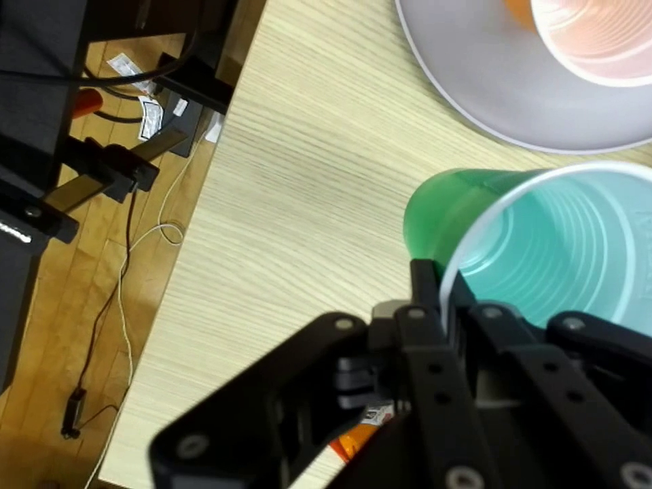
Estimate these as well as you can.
Query: So how far away from us is the spot at pixel 350,56 in this picture?
Result: 330 millimeters.
Query: So how far away from us is the spot at pixel 53,148 in this picture?
Result: 298 millimeters.
Query: So how far away from us is the spot at pixel 109,377 in this picture?
Result: 1495 millimeters.
Query: So how far away from us is the spot at pixel 518,266 in this picture?
Result: 236 millimeters.
